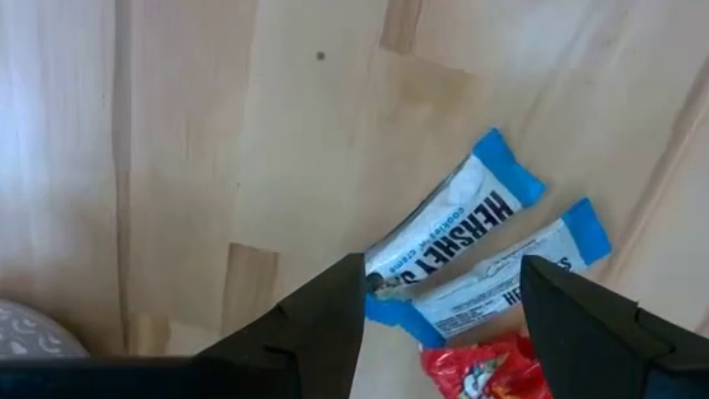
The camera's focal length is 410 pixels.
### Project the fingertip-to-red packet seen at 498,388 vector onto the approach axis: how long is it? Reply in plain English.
That'd be 48 mm.

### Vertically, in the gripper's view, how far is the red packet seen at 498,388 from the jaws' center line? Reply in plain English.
Target offset 86 mm down.

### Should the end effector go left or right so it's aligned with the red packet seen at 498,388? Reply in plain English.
My answer: right.

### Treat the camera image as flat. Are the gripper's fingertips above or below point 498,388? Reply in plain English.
The gripper's fingertips appear above point 498,388 in the camera image.

